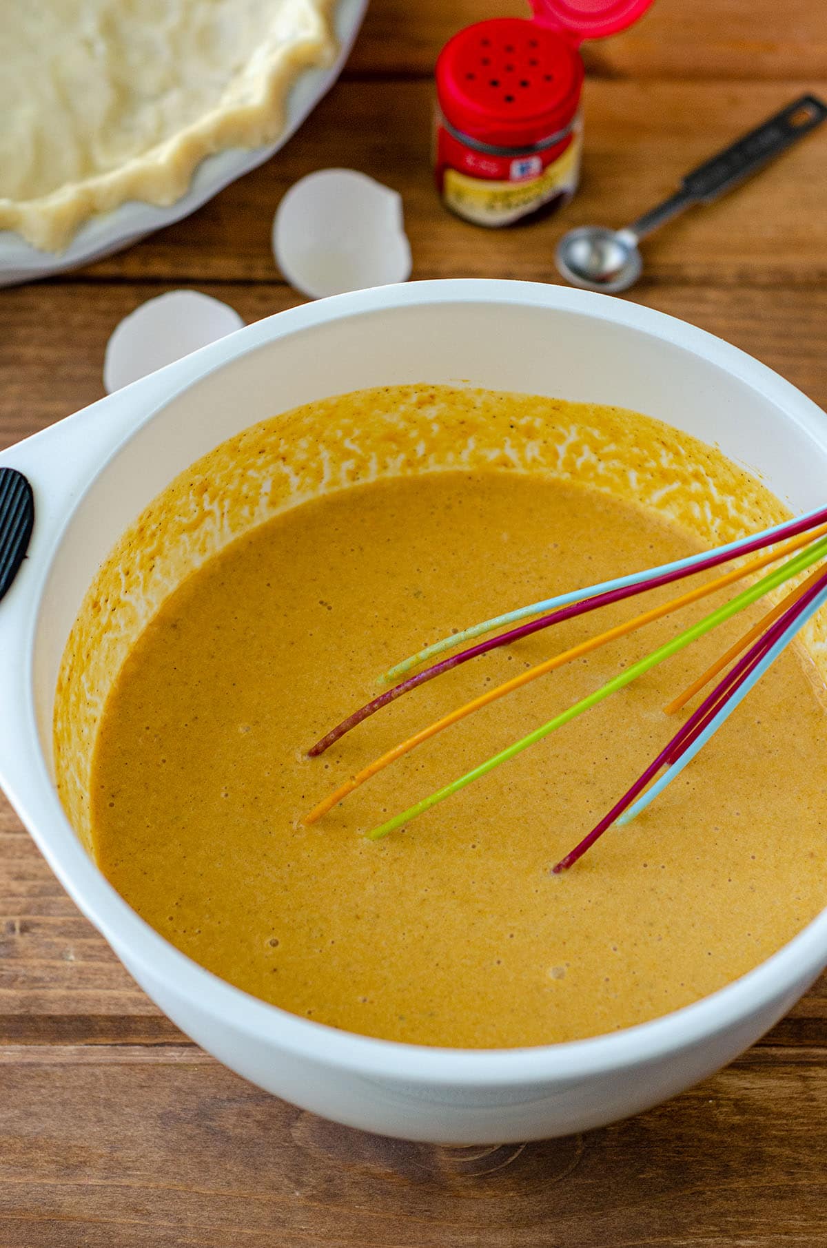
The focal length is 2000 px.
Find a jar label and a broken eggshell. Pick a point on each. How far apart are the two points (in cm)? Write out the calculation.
Jar label: pixel (513, 192), depth ≈ 63.8 cm
Broken eggshell: pixel (164, 335), depth ≈ 63.0 cm
Difference across the image ≈ 12.0 cm
Depth difference = 63.8 - 63.0 = 0.8 cm
Total distance = √(difference across the image² + depth difference²) = √(12.0² + 0.8²) = 12.0 cm
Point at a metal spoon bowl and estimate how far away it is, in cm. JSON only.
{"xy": [599, 258], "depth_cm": 64.4}
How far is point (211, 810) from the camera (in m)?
0.529
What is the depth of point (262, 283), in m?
0.642
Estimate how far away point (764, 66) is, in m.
0.683
